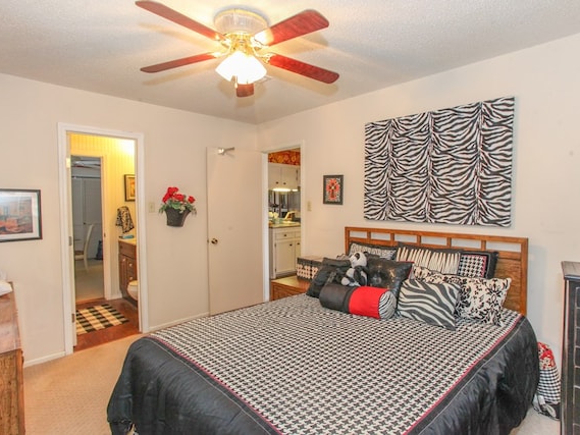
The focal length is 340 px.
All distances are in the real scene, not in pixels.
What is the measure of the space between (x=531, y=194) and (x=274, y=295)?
8.15 ft

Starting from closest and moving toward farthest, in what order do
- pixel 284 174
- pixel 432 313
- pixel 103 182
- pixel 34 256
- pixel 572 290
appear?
pixel 572 290 → pixel 432 313 → pixel 34 256 → pixel 103 182 → pixel 284 174

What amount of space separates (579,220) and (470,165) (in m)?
0.79

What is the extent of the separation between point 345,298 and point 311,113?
2374 mm

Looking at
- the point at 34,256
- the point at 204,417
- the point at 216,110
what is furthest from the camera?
the point at 216,110

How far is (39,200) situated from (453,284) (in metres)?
3.50

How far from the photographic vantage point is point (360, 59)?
2540mm

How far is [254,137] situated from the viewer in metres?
4.73

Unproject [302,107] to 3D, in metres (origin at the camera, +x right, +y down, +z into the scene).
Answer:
(0.15, -1.26, 3.86)

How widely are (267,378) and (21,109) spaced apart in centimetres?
314

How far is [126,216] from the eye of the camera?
4.95 meters

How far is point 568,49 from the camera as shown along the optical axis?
2.16 metres

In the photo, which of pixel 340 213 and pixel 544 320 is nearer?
pixel 544 320

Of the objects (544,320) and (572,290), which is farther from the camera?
(544,320)

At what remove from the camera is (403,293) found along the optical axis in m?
2.30

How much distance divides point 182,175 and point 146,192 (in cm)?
47

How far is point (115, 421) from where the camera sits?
188 centimetres

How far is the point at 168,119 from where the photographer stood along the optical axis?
3.91m

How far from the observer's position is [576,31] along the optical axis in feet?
6.84

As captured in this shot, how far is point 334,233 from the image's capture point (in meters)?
3.76

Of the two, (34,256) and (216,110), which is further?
(216,110)

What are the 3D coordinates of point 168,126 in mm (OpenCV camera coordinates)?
(-1373, -1032, 3913)

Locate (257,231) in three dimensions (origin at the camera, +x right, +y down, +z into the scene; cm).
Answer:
(-44, 19, 462)
